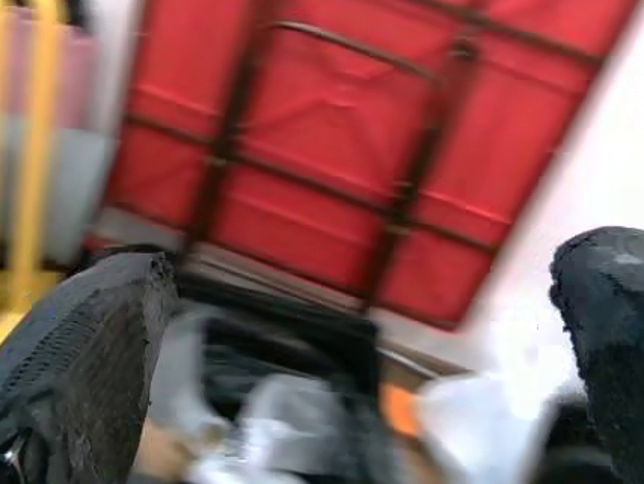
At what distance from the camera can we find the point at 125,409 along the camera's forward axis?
8.4 centimetres

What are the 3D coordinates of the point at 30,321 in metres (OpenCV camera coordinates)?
(-0.035, 0.010, 0.074)

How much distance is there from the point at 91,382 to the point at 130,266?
0.021 meters

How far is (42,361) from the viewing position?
2.65 inches

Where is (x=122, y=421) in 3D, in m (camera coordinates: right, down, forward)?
(-0.027, 0.024, 0.083)

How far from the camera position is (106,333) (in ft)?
0.253

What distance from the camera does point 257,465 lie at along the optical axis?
91.7 cm

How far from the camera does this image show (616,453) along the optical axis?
91mm

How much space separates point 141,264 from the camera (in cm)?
9.1

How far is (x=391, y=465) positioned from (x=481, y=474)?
1.184 feet

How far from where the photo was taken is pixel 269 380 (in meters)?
0.989

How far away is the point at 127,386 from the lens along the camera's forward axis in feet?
0.276

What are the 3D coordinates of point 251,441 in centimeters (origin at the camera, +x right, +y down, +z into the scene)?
(-10.6, 29.4, 93.2)

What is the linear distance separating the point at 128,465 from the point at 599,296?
0.070 m

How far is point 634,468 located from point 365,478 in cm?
90.7

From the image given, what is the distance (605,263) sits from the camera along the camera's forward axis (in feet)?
0.284
